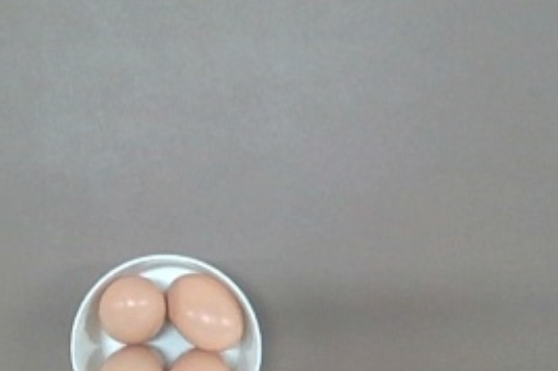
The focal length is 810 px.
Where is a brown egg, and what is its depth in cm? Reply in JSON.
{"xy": [204, 309], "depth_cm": 50.2}
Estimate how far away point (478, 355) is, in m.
0.552
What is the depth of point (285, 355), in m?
0.552
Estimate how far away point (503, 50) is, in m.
0.525
